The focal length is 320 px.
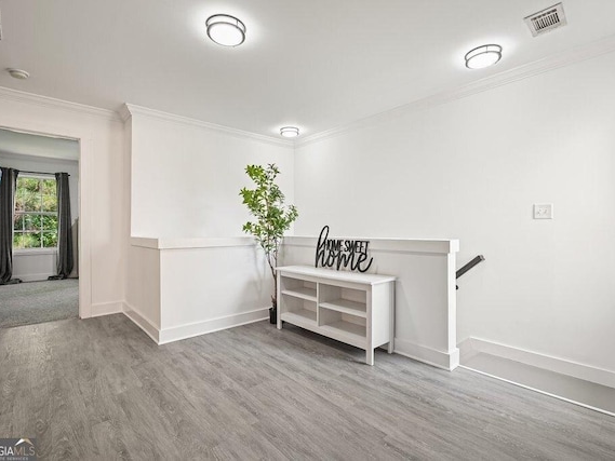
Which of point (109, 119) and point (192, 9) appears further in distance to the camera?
point (109, 119)

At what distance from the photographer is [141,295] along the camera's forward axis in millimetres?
3694

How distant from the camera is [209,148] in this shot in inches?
178

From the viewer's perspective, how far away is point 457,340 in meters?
3.29

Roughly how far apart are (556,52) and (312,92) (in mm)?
2135

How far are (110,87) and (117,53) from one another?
0.80 meters

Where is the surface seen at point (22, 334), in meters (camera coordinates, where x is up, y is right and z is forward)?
(-1.08, -2.96, 3.42)

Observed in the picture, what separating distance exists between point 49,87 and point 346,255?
351 centimetres

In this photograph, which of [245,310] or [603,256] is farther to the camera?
[245,310]

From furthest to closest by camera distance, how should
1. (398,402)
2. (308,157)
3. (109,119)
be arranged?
(308,157) > (109,119) > (398,402)

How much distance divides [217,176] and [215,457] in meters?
3.62

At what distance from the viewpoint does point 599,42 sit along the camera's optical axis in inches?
95.1

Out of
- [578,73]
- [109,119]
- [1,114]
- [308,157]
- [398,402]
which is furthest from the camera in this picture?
[308,157]

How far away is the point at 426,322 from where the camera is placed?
2.74 metres

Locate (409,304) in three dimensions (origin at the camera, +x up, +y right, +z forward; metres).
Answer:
(-0.66, 0.90, 2.86)

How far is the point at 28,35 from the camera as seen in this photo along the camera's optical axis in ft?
8.06

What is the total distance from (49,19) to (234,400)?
2.89 meters

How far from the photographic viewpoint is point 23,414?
1.97 meters

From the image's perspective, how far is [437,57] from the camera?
2720 mm

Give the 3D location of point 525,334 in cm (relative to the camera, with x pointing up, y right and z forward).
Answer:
(-92, 193, 283)

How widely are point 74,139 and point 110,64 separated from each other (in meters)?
1.59

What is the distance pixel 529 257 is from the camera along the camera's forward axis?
9.21 ft

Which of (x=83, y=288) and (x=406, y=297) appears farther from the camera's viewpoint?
(x=83, y=288)
